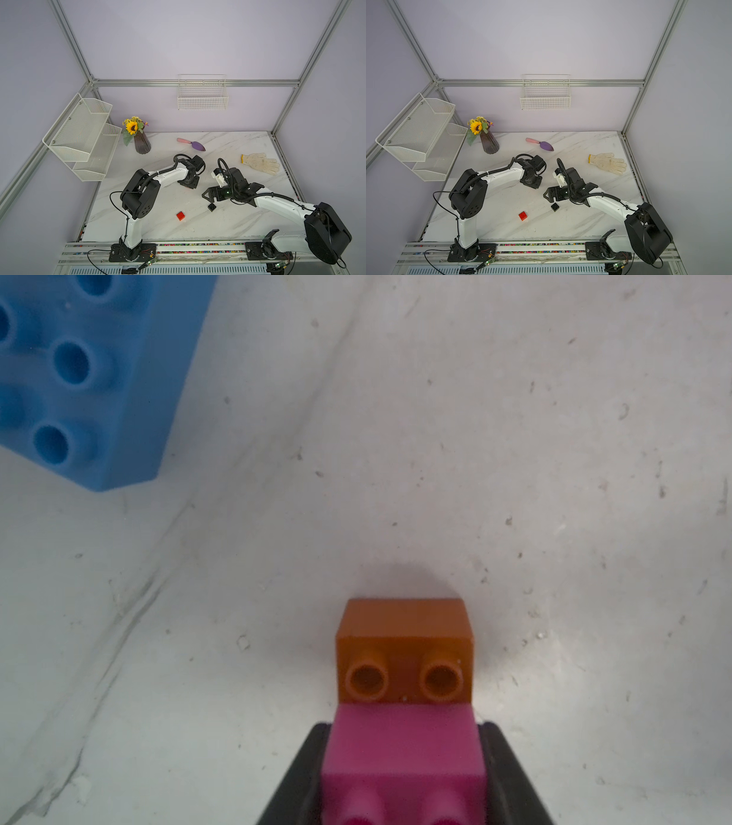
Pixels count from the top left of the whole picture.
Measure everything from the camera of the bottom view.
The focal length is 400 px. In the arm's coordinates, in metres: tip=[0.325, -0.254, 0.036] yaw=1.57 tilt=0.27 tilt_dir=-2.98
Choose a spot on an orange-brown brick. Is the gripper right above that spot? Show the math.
Orange-brown brick: at (405, 655)
Going straight down, the gripper lands at: (409, 746)
Offset right in the picture ≈ -0.001 m
Offset up in the picture ≈ 0.022 m
Picture right, in the arm's axes = (cos(yaw), sin(yaw)) = (cos(1.57), sin(1.57)) = (0.001, 1.000)
Picture up, in the arm's axes = (-sin(yaw), cos(yaw)) = (-1.000, 0.001)
Move = offset right × picture right + offset up × picture up = -0.001 × (0.001, 1.000) + 0.022 × (-1.000, 0.001) = (-0.022, -0.001) m
New position = tip + move = (0.325, -0.254) + (-0.022, -0.001) = (0.303, -0.255) m
Distance to move = √((-0.022)² + (-0.001)²) = 0.022 m
Lined up (within 0.02 m)? 0.022 ≥ 0.02, so no
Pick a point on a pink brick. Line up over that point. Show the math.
Pink brick: at (403, 763)
Going straight down, the gripper lands at: (409, 746)
Offset right in the picture ≈ 0.000 m
Offset up in the picture ≈ 0.010 m (measured parallel to the ground, though from here the point appears below the landing spot)
Picture right, in the arm's axes = (cos(yaw), sin(yaw)) = (cos(1.57), sin(1.57)) = (0.001, 1.000)
Picture up, in the arm's axes = (-sin(yaw), cos(yaw)) = (-1.000, 0.001)
Move = offset right × picture right + offset up × picture up = 0.000 × (0.001, 1.000) + 0.010 × (-1.000, 0.001) = (-0.010, 0.000) m
New position = tip + move = (0.325, -0.254) + (-0.010, 0.000) = (0.315, -0.254) m
Distance to move = √((-0.010)² + 0.000²) = 0.010 m
Lined up to begin with (within 0.02 m)? 0.010 < 0.02, so yes
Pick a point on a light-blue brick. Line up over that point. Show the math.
Light-blue brick: at (87, 328)
Going straight down, the gripper lands at: (409, 746)
Offset right in the picture ≈ -0.063 m
Offset up in the picture ≈ 0.087 m
Picture right, in the arm's axes = (cos(yaw), sin(yaw)) = (cos(1.57), sin(1.57)) = (0.001, 1.000)
Picture up, in the arm's axes = (-sin(yaw), cos(yaw)) = (-1.000, 0.001)
Move = offset right × picture right + offset up × picture up = -0.063 × (0.001, 1.000) + 0.087 × (-1.000, 0.001) = (-0.087, -0.063) m
New position = tip + move = (0.325, -0.254) + (-0.087, -0.063) = (0.238, -0.317) m
Distance to move = √((-0.087)² + (-0.063)²) = 0.107 m
Lined up to begin with (within 0.02 m)? 0.107 ≥ 0.02, so no
